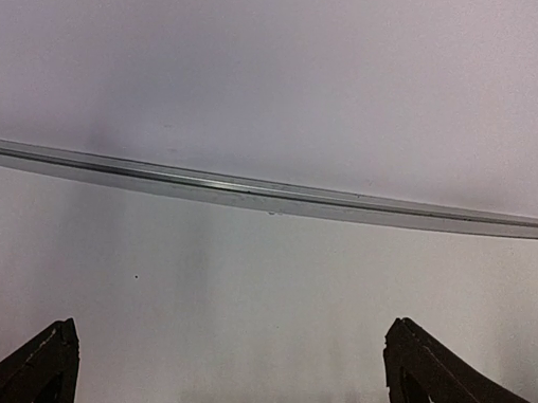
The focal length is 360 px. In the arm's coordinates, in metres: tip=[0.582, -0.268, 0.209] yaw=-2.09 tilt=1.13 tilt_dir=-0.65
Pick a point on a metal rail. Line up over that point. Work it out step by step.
Metal rail: pixel (135, 176)
Where the gripper would land: (164, 381)
Error right in the image ≈ -0.047 m
Error up in the image ≈ 0.197 m
Image right, in the arm's axes = (cos(yaw), sin(yaw)) = (cos(-2.09), sin(-2.09)) = (-0.496, -0.868)
Image up, in the arm's axes = (-sin(yaw), cos(yaw)) = (0.868, -0.496)
Move = error right × image right + error up × image up = -0.047 × (-0.496, -0.868) + 0.197 × (0.868, -0.496) = (0.194, -0.057) m
Goal = tip + move = (0.582, -0.268) + (0.194, -0.057) = (0.776, -0.325) m
Distance to move = √(0.194² + (-0.057)²) = 0.202 m
Lined up before the move (within 0.02 m)? 0.202 ≥ 0.02, so no
